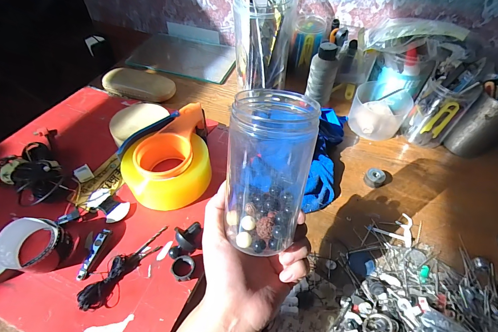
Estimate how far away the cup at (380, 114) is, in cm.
50.6
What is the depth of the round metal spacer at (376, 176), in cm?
43.2
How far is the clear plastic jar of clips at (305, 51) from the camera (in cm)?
60.0
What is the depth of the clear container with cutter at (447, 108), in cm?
45.8
